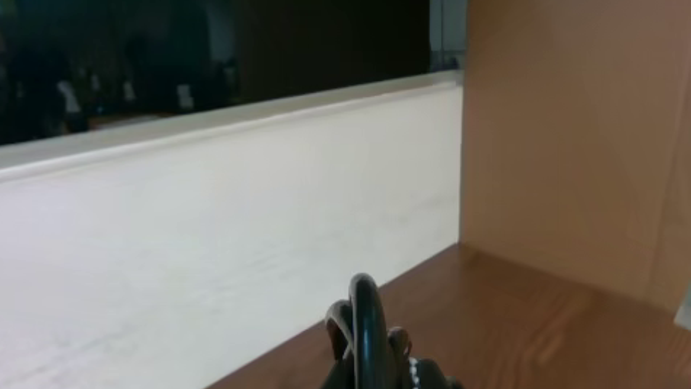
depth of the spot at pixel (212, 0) It's about 72.4 centimetres away.
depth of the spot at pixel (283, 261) It's about 75.3 centimetres away.
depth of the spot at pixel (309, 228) It's about 77.5 centimetres away.
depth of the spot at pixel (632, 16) It's about 71.4 centimetres away.
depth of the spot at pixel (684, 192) It's about 71.5 centimetres away.
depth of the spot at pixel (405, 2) It's about 96.3 centimetres away.
